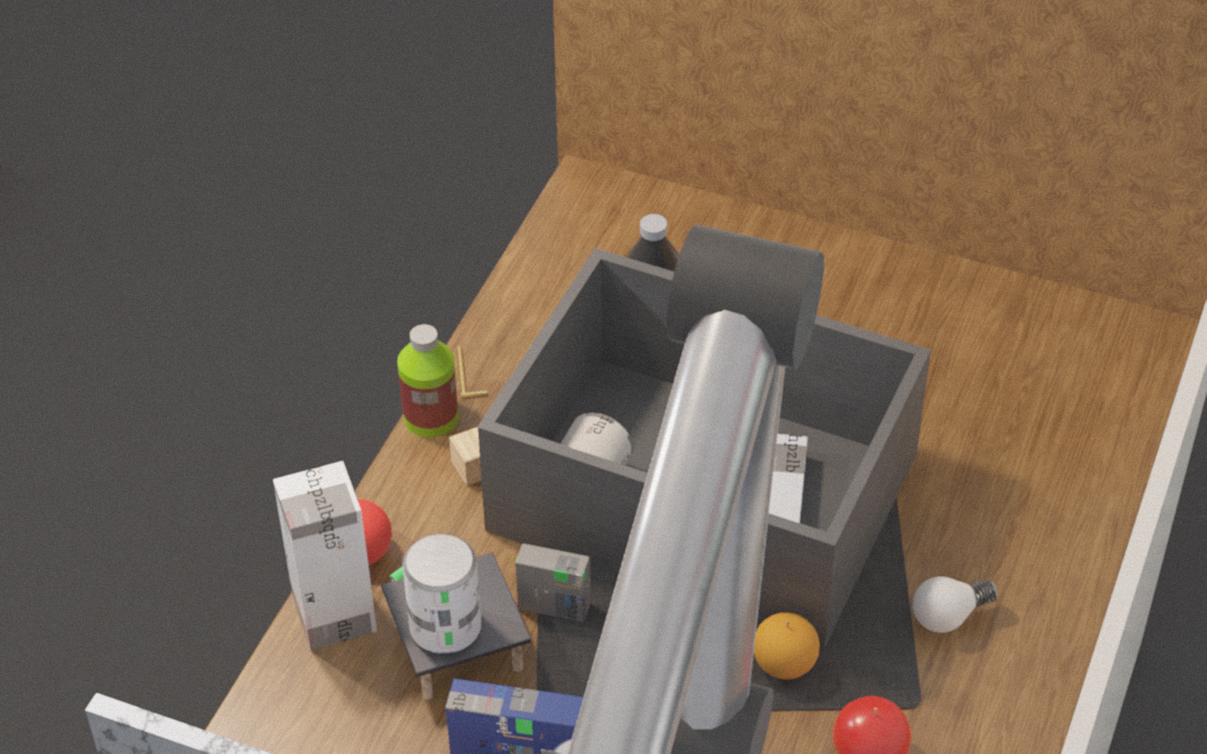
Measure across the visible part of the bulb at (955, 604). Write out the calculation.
True size ≈ 5.0 cm
Edges: (955, 580), (955, 628)
Size in the image = 628 − 580 = 48 px
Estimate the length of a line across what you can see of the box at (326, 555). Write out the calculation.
True size ≈ 8.0 cm
Edges: (288, 562), (365, 549)
Size in the image = √((365 − 288)² + (562 − 549)²) = 78 px
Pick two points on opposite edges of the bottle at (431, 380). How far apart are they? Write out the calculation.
True size ≈ 6.1 cm
Edges: (400, 383), (455, 378)
Size in the image = √((455 − 400)² + (383 − 378)²) = 55 px
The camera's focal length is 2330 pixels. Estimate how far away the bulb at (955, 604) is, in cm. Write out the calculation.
Depth = focal length × true size ÷ size in the image = 2330 × 5.0 ÷ 48 = 242.7 cm
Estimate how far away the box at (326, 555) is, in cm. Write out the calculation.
Depth = focal length × true size ÷ size in the image = 2330 × 8.0 ÷ 78 = 239.0 cm
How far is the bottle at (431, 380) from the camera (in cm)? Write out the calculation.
Depth = focal length × true size ÷ size in the image = 2330 × 6.1 ÷ 55 = 258.4 cm
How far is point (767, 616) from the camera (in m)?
2.467
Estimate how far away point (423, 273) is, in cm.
380.1
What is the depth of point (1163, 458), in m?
2.417
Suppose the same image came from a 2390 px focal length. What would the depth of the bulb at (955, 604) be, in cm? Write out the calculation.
Depth = focal length × true size ÷ size in the image = 2390 × 5.0 ÷ 48 = 249.0 cm
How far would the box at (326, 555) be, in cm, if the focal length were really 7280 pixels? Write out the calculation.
Depth = focal length × true size ÷ size in the image = 7280 × 8.0 ÷ 78 = 746.7 cm
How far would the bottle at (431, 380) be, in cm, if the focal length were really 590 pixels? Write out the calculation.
Depth = focal length × true size ÷ size in the image = 590 × 6.1 ÷ 55 = 65.4 cm
